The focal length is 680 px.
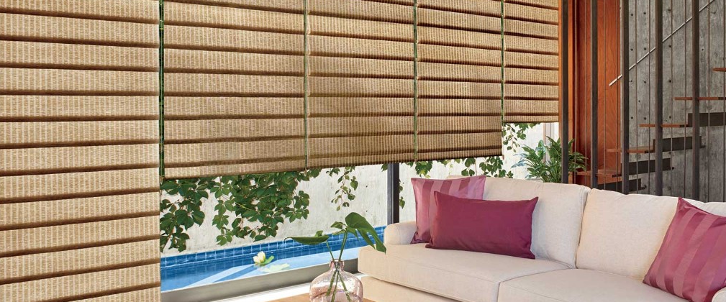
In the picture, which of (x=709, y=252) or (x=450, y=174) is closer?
(x=709, y=252)

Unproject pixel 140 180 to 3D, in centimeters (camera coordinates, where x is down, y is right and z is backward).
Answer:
(16, -121, -371)

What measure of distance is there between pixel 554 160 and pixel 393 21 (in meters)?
2.45

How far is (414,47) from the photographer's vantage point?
4.97 m

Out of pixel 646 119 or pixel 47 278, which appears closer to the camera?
pixel 47 278

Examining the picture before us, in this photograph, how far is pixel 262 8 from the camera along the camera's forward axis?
4.14m

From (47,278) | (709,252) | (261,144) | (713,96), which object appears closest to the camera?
(709,252)

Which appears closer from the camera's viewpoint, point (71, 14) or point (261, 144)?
point (71, 14)

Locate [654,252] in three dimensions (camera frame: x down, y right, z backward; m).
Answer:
(0.47, 1.37, -3.20)

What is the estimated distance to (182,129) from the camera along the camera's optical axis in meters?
3.83

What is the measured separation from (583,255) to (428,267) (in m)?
0.81

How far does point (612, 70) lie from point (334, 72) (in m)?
3.25

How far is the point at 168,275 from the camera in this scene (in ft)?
14.2

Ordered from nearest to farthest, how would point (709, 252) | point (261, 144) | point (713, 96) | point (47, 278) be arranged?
point (709, 252) → point (47, 278) → point (261, 144) → point (713, 96)

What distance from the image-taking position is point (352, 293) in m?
2.77

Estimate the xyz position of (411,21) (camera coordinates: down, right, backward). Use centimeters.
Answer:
(-94, 36, -495)

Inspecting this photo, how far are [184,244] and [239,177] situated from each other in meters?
0.55

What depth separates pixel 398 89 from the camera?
16.0 feet

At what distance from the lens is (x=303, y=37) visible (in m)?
4.36

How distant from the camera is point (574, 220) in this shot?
3642 millimetres

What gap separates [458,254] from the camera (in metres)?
3.70

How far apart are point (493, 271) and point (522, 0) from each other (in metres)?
3.00

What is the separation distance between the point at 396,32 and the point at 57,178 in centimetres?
248
